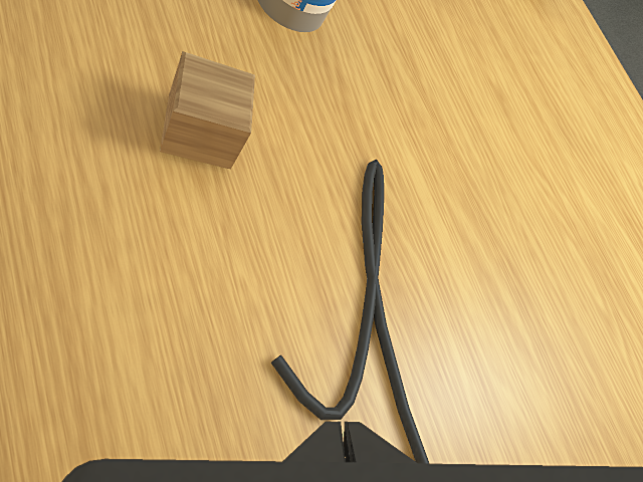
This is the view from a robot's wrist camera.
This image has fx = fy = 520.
What depth would a depth sensor at the camera report for the block at (208, 111)?
[A] 13 centimetres
[B] 22 centimetres
=> B
What distance is point (25, 228) from the camera at?
[A] 9 centimetres
[B] 94 centimetres
[C] 20 centimetres
[D] 43 centimetres
=> C
Quick sanity check: point (493, 290) more than 10 centimetres out from the camera?
[A] Yes
[B] No
=> A
Could you tell me how far apart point (10, 386) and the block at (208, 111) really are?
[A] 6 centimetres
[B] 3 centimetres
[C] 13 centimetres
=> C
What's the length of the vector from point (493, 290) to point (244, 112)?
[A] 17 centimetres
[B] 8 centimetres
=> A
